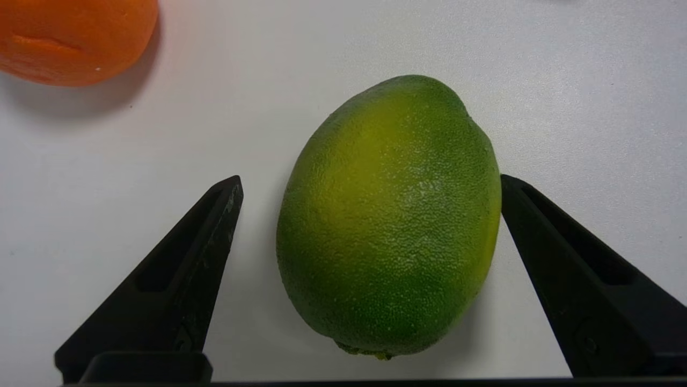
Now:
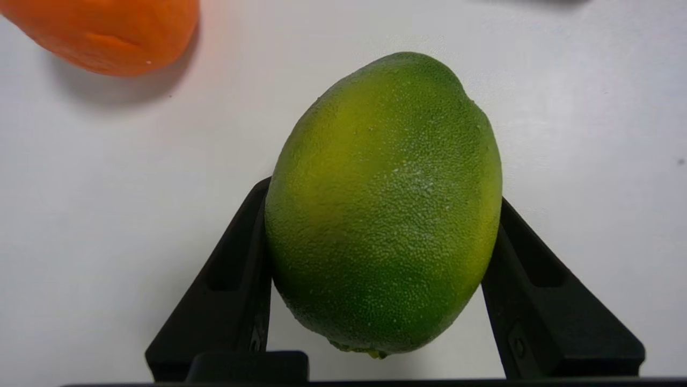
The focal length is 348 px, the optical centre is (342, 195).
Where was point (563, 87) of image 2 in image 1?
[571, 80]
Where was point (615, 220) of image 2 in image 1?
[634, 229]
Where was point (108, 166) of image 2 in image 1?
[67, 185]
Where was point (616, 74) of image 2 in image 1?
[630, 63]
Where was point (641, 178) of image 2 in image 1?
[662, 181]
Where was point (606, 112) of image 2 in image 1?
[620, 107]
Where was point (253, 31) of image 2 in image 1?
[221, 29]
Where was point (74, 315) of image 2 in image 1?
[35, 353]
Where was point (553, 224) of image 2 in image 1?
hidden
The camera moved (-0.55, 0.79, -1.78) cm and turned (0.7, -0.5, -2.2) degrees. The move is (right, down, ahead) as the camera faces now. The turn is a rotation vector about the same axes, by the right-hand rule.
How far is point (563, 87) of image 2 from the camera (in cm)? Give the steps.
Match in image 1: (571, 80)
Lens distortion: small
With the camera's turn undone = (571, 80) rotated by (-0.7, 0.5, 2.2) degrees = (579, 93)
Disparity in x = 579 - 563 = 16 px
Pixels from centre = 579 - 342 = 237 px
Depth = (focal length * move right - pixels from centre * move ahead) / disparity = (348 * (-0.55) - 237 * (-1.78)) / 16 = (-191.4 - (-421.86)) / 16 = 230.46 / 16 = 14.4 cm
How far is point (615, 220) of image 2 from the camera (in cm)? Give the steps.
Match in image 1: (634, 229)
Lens distortion: small
With the camera's turn undone = (634, 229) rotated by (-0.7, 0.5, 2.2) degrees = (638, 245)
Disparity in y = 245 - 220 = 25 px
Pixels from centre = 245 - 195 = 50 px
Depth = (focal length * move down - pixels from centre * move ahead) / disparity = (348 * 0.79 - 50 * (-1.78)) / 25 = (274.92 - (-89)) / 25 = 363.92 / 25 = 14.6 cm
